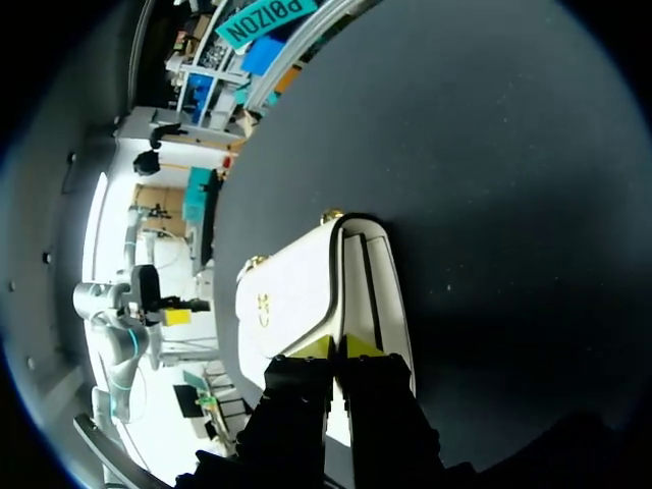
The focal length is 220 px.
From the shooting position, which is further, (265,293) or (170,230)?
(170,230)

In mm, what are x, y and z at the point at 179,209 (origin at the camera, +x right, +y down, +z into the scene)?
(-2371, -668, 2576)

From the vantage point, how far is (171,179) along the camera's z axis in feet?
8.064

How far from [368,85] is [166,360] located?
83.12 inches

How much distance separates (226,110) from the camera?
2402mm

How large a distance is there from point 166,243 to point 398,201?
100.43 inches

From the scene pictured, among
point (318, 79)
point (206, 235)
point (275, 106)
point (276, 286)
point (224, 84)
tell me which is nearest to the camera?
point (276, 286)

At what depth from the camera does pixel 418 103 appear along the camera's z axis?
13.0cm

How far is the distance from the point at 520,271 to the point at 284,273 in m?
0.148

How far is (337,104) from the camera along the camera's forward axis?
0.209 meters

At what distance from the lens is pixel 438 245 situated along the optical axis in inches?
4.76

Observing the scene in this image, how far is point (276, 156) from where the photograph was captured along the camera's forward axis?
0.326 meters

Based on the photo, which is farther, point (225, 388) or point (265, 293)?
point (225, 388)

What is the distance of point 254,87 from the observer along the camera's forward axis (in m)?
0.737

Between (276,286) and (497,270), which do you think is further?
(276,286)

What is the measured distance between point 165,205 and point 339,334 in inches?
140.12

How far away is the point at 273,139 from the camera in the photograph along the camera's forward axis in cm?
35.1

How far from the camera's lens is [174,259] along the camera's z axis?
74.04 inches

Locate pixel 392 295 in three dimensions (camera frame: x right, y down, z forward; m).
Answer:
(0.034, 0.026, 0.129)

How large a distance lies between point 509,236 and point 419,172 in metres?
0.074

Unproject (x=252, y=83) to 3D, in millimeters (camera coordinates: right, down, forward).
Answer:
(-450, -902, 811)

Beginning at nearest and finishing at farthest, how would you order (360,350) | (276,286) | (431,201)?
(360,350) < (431,201) < (276,286)

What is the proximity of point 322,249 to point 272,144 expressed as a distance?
32.4 centimetres
